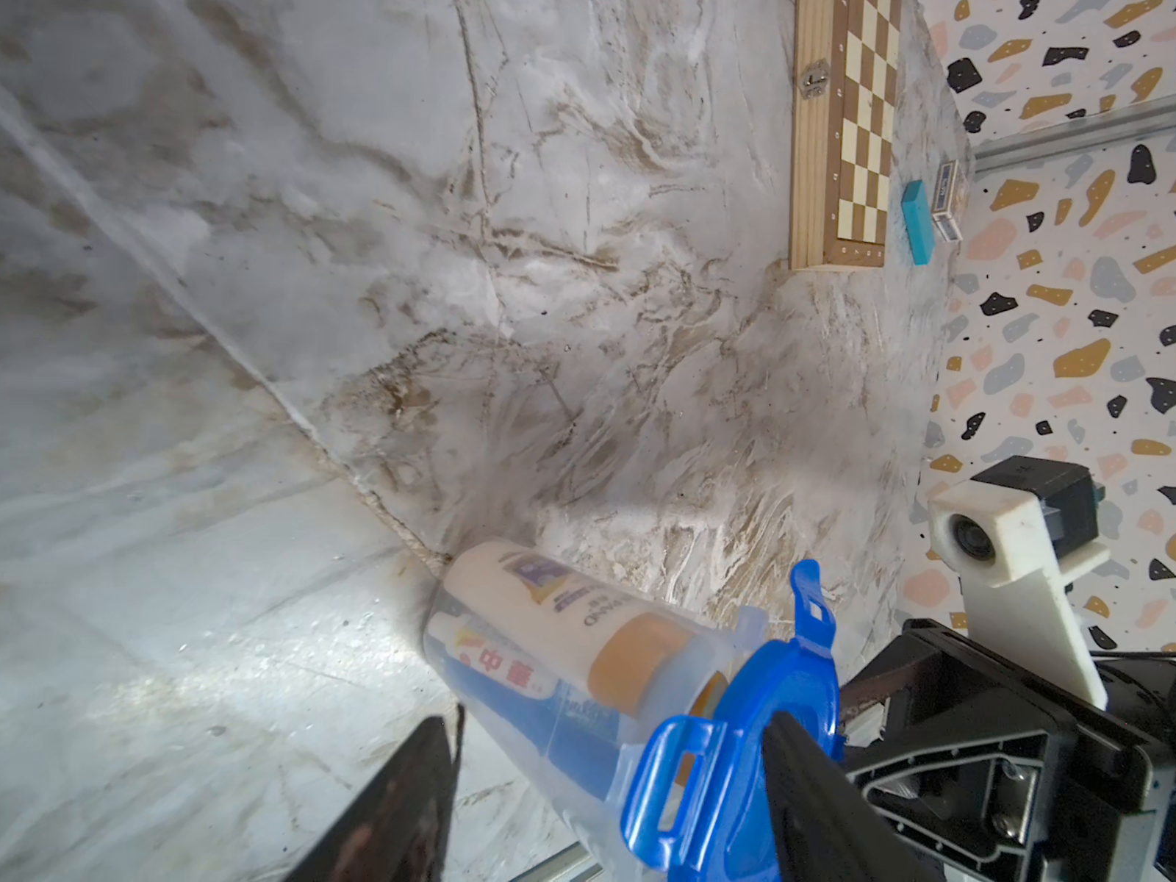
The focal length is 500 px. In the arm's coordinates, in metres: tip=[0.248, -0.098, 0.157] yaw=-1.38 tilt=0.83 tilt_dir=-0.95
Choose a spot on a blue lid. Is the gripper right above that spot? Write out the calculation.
Blue lid: at (716, 843)
Spot straight below the gripper: (355, 550)
Offset right in the picture ~ 0.039 m
Offset up in the picture ~ -0.050 m
Picture right, in the arm's axes = (cos(yaw), sin(yaw)) = (cos(-1.38), sin(-1.38)) = (0.190, -0.982)
Picture up, in the arm's axes = (-sin(yaw), cos(yaw)) = (0.982, 0.190)
Move = offset right * picture right + offset up * picture up = 0.039 * (0.190, -0.982) + (-0.050) * (0.982, 0.190) = (-0.042, -0.048) m
New position = tip + move = (0.248, -0.098) + (-0.042, -0.048) = (0.206, -0.146) m
Length of the move = sqrt((-0.042)**2 + (-0.048)**2) = 0.064 m
Lined up (within 0.02 m)? 0.064 >= 0.02, so no
